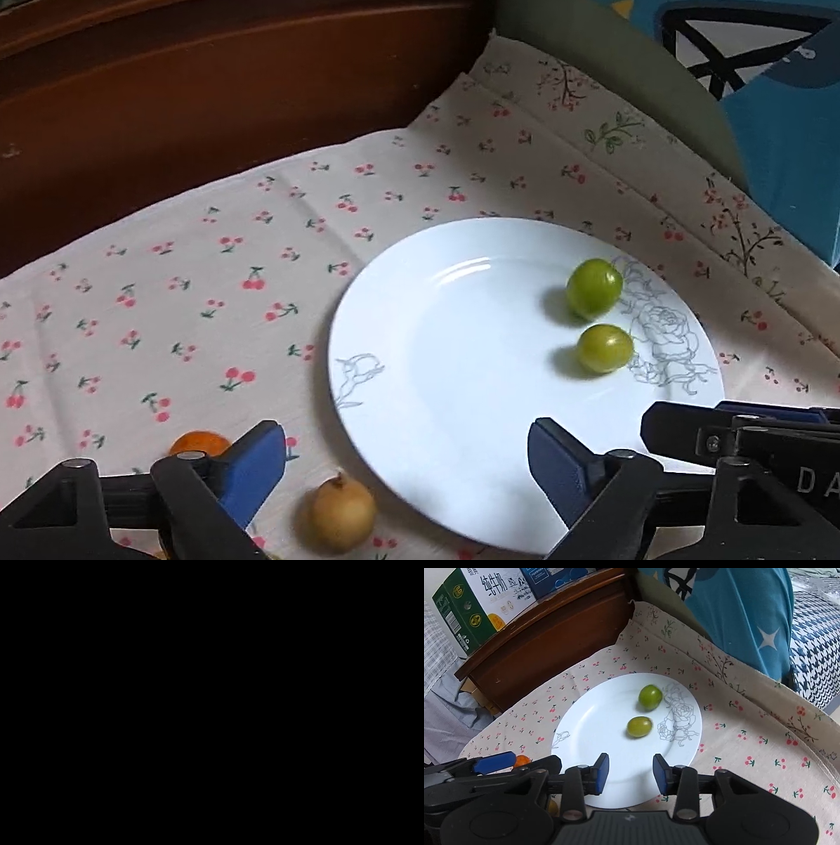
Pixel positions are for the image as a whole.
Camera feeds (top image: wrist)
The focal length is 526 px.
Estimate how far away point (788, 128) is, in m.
0.215
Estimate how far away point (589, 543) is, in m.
0.068
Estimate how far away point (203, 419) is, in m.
0.232
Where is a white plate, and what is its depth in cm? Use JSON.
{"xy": [408, 353], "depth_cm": 26.0}
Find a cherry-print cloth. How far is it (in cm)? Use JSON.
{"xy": [79, 324], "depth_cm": 26.0}
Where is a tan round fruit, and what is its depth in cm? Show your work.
Position in the image: (342, 513)
Edges: (313, 496), (371, 533)
Apparent size = sqrt((371 - 313)^2 + (533 - 496)^2) = 69 px
Actual size: about 2.6 cm
Depth = focal length * actual size / apparent size = 526 * 2.6 / 69 = 19.8 cm
